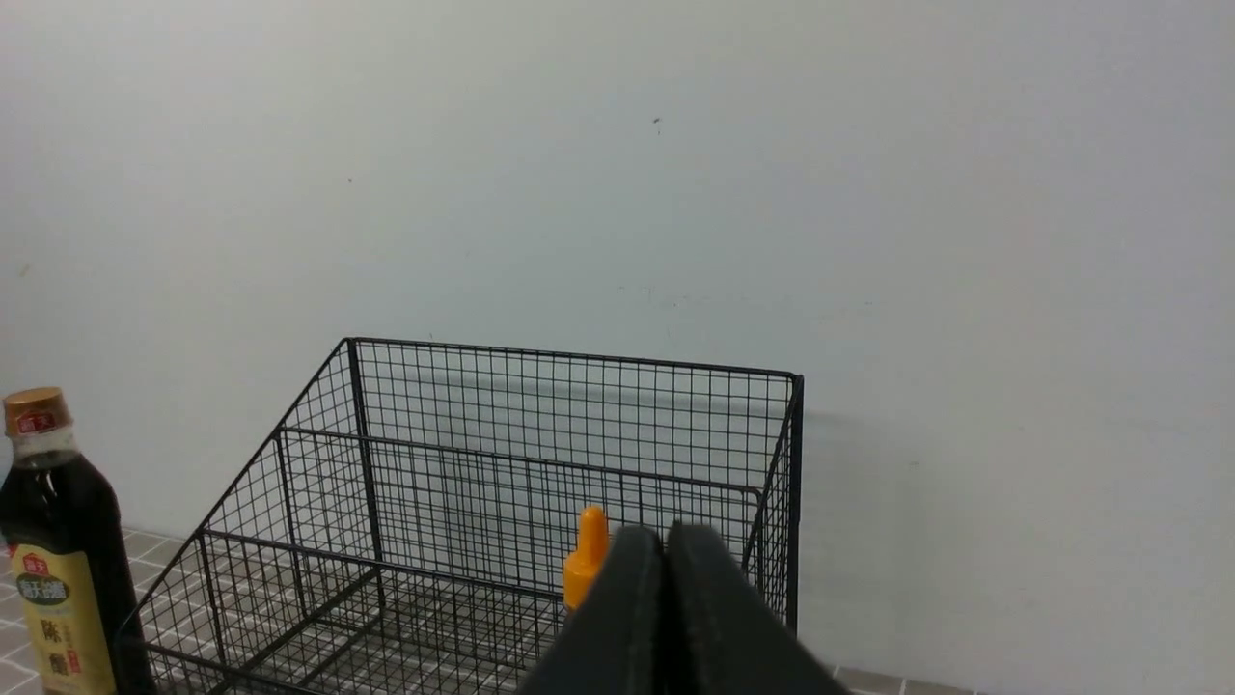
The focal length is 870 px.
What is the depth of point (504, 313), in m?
0.713
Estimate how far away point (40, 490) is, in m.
0.574
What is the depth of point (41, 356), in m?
0.954
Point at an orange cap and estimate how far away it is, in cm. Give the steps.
Position in the image: (576, 566)
Edge pixels: (568, 607), (602, 508)
Apparent size = √((602 - 568)² + (607 - 508)²) = 105 px
True size ≈ 4.9 cm
Depth = focal length × true size / apparent size = 870 × 4.9 / 105 = 40.6 cm
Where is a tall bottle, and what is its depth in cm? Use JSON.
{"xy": [58, 498], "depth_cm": 57.7}
